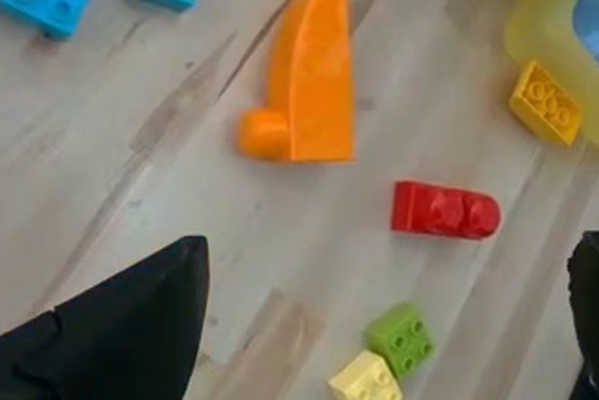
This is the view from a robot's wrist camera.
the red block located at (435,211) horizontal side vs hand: right
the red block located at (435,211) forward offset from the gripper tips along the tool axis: 9.0 in
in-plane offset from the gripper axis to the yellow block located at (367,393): right by 0.4 in and down by 7.6 in
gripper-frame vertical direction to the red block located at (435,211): down
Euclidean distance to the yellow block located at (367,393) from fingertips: 10.4 in
